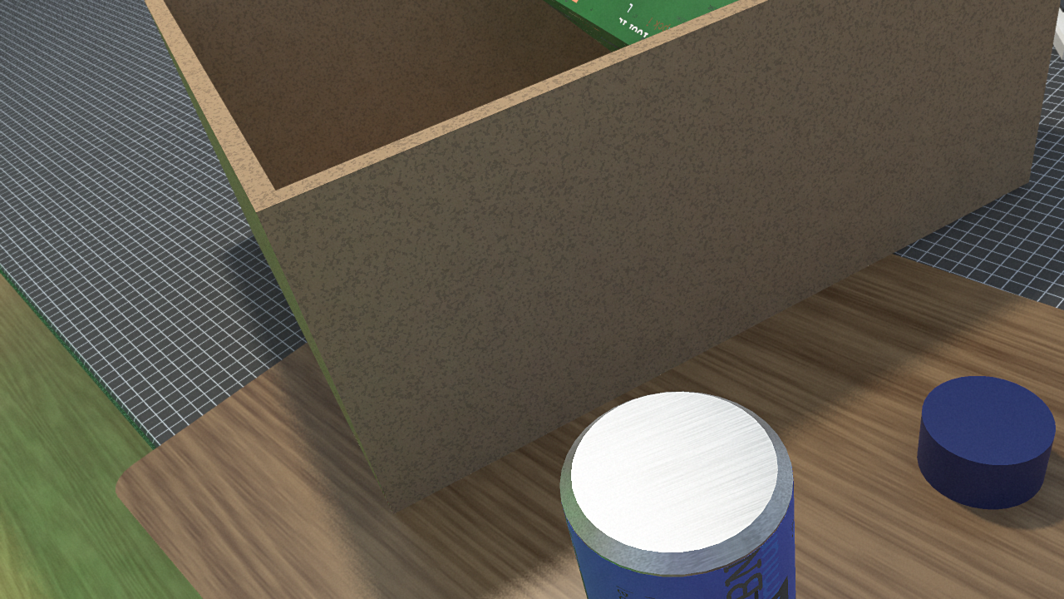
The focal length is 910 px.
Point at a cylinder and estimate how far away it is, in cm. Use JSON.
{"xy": [985, 442], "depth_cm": 35.8}
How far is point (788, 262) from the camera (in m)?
0.46
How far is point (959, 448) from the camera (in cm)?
35.8
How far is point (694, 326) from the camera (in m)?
0.45
